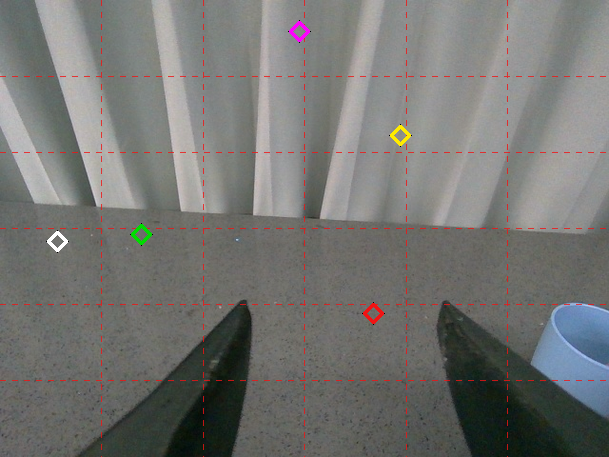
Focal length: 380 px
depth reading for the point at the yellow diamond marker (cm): 60
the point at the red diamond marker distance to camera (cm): 48
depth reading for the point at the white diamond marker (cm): 60
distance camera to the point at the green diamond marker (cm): 62
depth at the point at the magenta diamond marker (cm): 50
